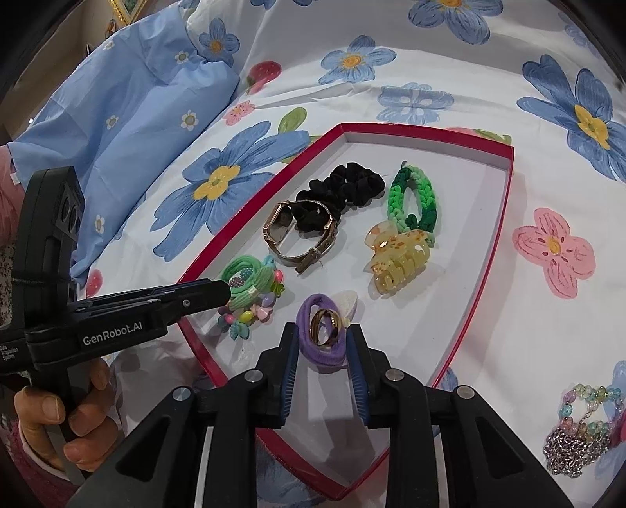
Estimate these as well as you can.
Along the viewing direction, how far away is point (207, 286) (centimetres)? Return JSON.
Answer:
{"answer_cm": 15.4}
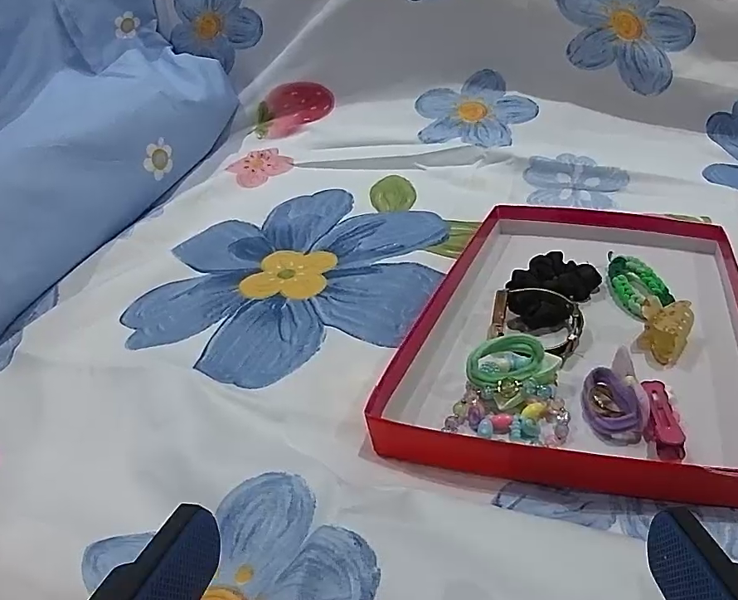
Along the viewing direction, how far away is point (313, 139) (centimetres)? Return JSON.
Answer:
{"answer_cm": 63.2}
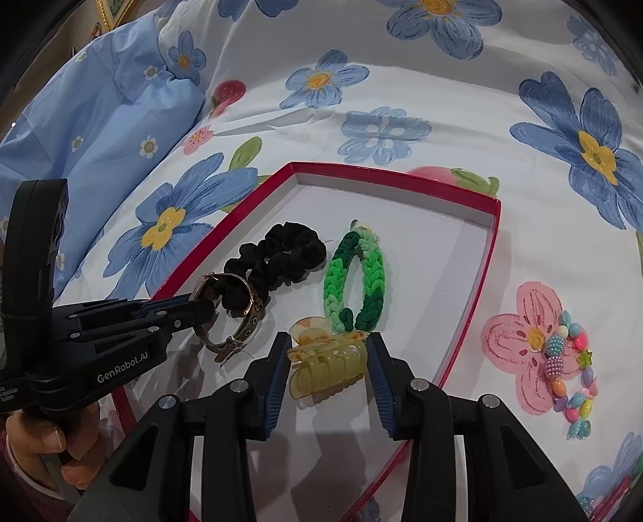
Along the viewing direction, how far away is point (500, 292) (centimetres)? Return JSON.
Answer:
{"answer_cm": 13.0}
